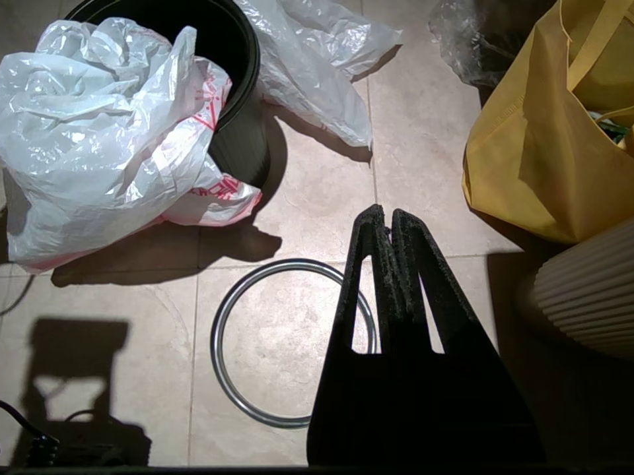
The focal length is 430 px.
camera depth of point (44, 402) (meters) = 0.673
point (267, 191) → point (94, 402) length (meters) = 0.421
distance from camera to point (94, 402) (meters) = 0.668
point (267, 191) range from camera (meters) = 0.756
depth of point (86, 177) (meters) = 0.439
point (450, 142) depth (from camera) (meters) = 0.772
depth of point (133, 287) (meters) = 0.719
